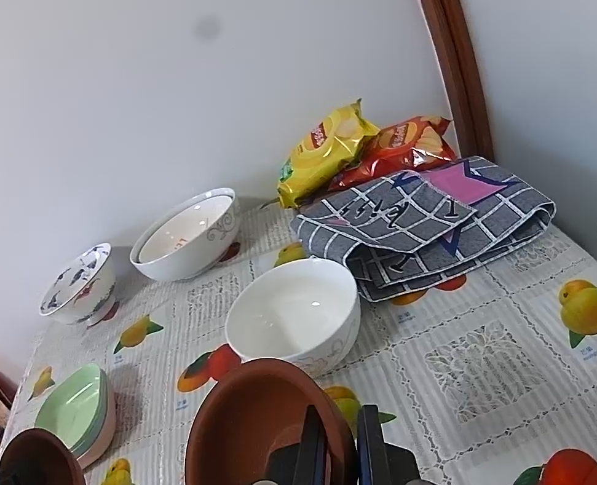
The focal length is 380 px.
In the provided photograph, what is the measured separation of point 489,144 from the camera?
64.4 centimetres

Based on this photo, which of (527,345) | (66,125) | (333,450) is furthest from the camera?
(66,125)

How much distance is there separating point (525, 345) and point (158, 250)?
1.846 feet

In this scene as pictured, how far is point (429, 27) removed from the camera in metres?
0.586

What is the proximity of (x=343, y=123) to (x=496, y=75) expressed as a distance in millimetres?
280

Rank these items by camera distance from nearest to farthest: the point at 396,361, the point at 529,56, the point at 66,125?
the point at 396,361, the point at 529,56, the point at 66,125

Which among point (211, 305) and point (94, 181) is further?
point (94, 181)

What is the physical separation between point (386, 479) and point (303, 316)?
0.291 meters

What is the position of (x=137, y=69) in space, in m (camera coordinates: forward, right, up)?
(0.564, -0.278, 0.307)

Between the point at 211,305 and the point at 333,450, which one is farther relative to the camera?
the point at 211,305

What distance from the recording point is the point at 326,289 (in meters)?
0.351

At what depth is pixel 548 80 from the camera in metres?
0.413

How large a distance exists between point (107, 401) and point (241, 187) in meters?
0.439

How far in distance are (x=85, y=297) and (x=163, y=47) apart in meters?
0.428

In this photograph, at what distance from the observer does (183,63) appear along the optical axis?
1.890 feet

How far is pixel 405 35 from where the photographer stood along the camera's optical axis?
598 mm

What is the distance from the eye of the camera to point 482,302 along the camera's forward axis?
1.027 ft

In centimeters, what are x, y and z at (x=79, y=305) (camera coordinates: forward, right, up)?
(54.1, -36.1, -8.4)

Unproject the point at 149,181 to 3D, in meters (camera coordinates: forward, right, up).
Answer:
(0.655, -0.273, 0.121)

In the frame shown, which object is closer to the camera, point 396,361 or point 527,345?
point 527,345

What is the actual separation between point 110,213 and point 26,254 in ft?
0.757

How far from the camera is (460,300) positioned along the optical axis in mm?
326

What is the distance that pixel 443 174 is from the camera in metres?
0.439
